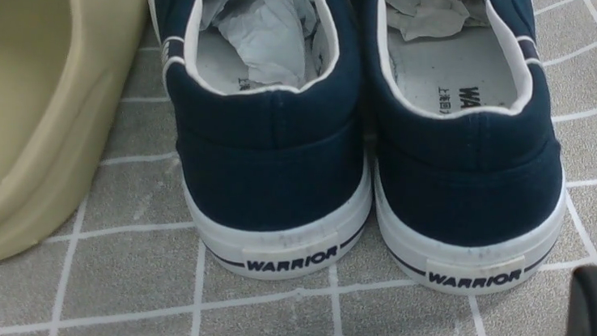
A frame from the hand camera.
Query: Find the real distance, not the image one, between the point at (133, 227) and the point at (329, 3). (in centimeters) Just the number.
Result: 11.0
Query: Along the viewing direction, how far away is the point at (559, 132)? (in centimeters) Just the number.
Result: 29.5
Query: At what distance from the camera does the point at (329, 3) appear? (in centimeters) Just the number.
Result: 25.7
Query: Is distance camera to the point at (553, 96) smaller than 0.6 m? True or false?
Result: True.
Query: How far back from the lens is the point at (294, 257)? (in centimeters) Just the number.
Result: 24.0
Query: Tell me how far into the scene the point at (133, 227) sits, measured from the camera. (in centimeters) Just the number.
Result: 28.3
